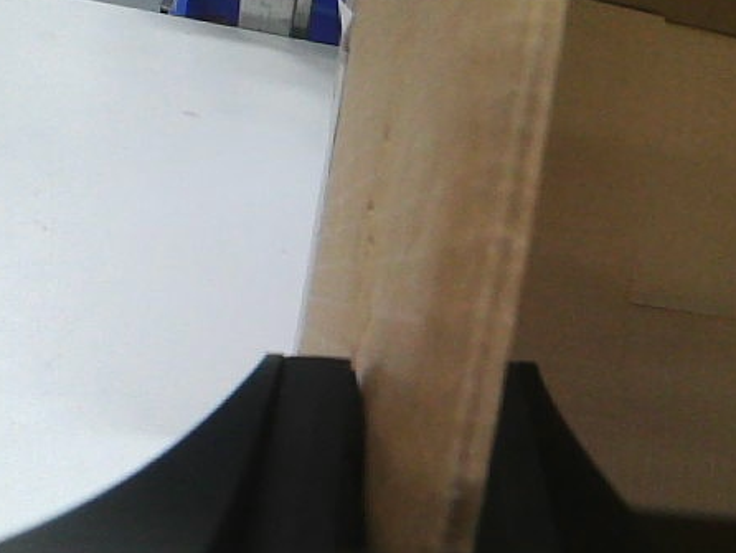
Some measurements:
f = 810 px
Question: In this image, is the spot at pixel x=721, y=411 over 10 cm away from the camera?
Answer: yes

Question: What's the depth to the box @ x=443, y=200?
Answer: roughly 8.9 cm

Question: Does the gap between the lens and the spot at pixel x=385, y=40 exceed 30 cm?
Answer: no

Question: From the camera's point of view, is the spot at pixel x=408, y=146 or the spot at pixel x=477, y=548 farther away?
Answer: the spot at pixel x=408, y=146

